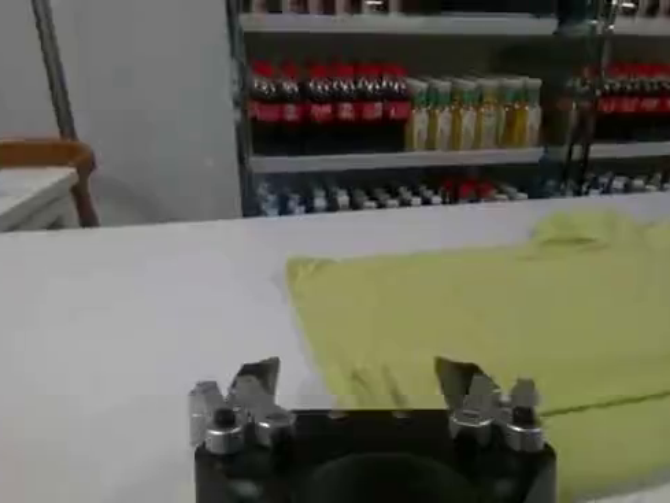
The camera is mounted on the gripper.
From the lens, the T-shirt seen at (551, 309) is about 0.348 metres away.
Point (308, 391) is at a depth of 0.263 metres.
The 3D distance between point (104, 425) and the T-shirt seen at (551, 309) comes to 0.314 metres.
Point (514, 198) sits 1.455 metres from the camera.
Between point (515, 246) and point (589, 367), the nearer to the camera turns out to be point (589, 367).
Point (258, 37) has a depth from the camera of 1.424 metres.
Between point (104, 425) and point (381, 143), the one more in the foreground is point (104, 425).
